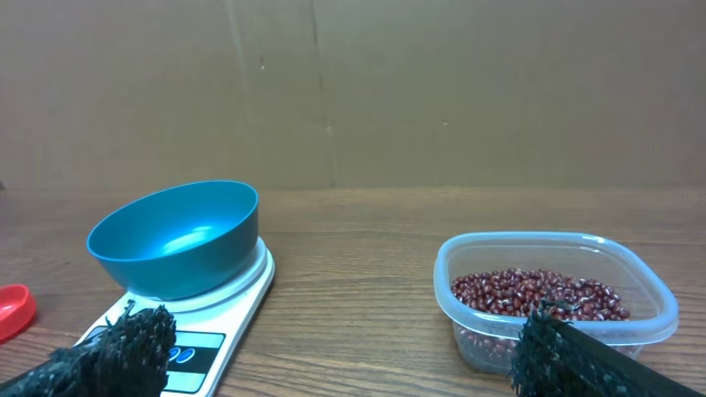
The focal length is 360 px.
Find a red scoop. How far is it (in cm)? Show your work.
Pixel: (18, 304)
Opposite edges: (18, 285), (18, 331)
Size in pixels = 331 - 285 = 46 px
True size ≈ 5.1 cm
Depth = focal length × true size / size in pixels = 360 × 5.1 / 46 = 39.9 cm
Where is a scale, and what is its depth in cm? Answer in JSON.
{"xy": [212, 314], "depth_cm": 34.4}
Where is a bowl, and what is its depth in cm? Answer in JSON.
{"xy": [182, 263], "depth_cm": 31.0}
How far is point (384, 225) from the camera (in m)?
0.51
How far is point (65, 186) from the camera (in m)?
0.80
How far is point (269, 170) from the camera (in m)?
0.67
